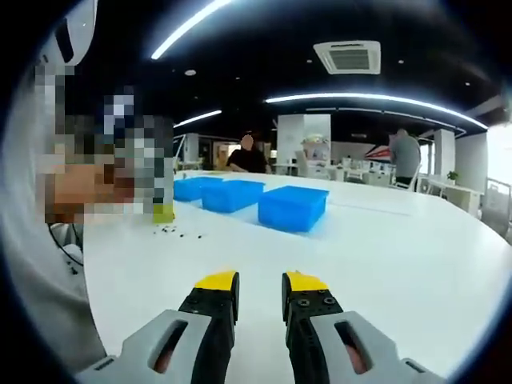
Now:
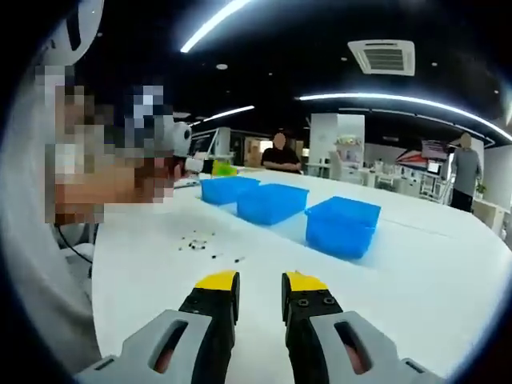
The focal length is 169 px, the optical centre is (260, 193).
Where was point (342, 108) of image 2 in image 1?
[308, 108]
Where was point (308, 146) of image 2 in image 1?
[275, 147]
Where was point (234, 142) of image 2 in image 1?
[203, 147]
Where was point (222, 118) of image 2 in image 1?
[191, 123]
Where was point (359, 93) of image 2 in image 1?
[326, 93]
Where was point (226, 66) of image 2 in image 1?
[195, 72]
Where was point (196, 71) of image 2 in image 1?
[165, 78]
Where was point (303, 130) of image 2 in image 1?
[271, 131]
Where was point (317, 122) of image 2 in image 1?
[283, 123]
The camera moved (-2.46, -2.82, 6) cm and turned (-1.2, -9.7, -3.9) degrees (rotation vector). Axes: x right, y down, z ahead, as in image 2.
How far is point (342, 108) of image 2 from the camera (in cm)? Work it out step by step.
Match in image 1: (308, 108)
Lens distortion: too large to triangulate
Depth by eye: about 413.5 cm
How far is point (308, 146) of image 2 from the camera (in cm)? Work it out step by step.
Match in image 1: (275, 147)
Lens distortion: small
Without the rotation = (275, 147) rotated by (1.2, 9.7, 3.9) degrees = (308, 144)
Parallax in y = 144 - 146 = -2 px, too small to triangulate
Depth by eye: about 443.9 cm
